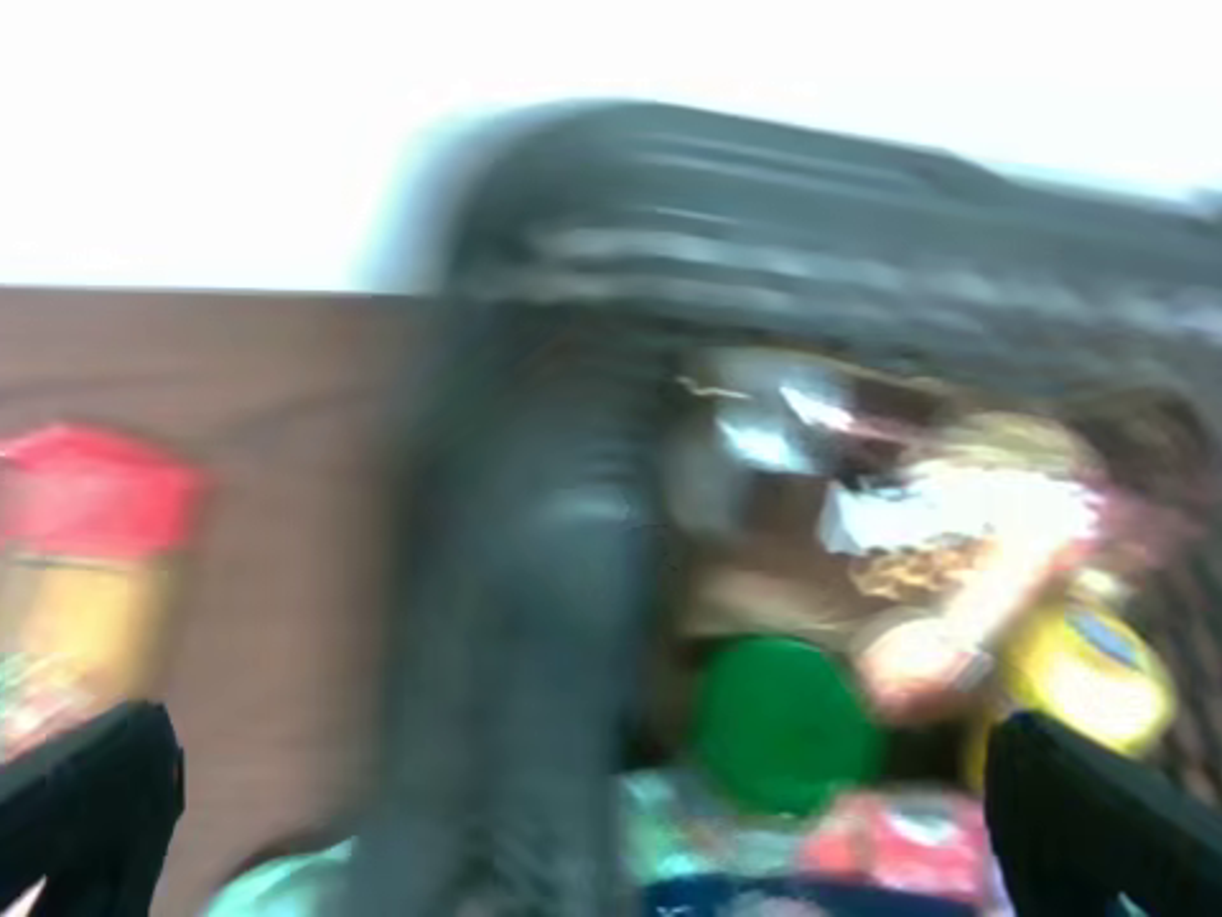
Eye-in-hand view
1. The green-lidded jar near (787, 739) — how wide is it in reality? Roughly is fine. Reply in plain English.
Something like 7 cm.
2. Camera distance of the green-lidded jar near (787, 739)? Roughly is fine. Reply in plain English.
That's 33 cm.
